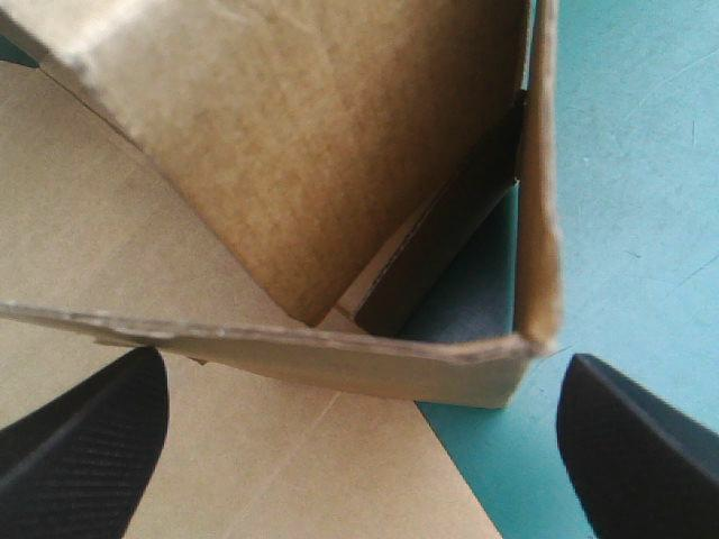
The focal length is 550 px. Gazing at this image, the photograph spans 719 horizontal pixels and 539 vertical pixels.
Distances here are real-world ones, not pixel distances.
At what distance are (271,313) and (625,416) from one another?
180mm

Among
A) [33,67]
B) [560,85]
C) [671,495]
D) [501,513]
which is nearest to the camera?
[671,495]

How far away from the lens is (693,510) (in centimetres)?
7.7

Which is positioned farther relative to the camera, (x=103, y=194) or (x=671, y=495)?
(x=103, y=194)

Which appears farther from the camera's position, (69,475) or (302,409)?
(302,409)

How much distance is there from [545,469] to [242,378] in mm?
130

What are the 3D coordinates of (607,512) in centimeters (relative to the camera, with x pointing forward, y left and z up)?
(10.2, -4.5, -4.9)

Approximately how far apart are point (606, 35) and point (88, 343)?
0.289 m

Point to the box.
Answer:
(538, 225)

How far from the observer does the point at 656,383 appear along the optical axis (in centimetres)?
21.9

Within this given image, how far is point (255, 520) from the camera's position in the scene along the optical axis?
22.7 cm

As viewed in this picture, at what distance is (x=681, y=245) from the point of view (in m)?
0.234

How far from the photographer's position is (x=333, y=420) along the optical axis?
9.24 inches

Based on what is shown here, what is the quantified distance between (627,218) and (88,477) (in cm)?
22.6

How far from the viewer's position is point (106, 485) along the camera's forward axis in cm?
9.6

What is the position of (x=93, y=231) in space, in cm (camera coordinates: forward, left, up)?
(28.4, 13.4, 0.6)

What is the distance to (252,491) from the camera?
23.1 cm

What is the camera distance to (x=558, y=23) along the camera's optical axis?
0.903 ft
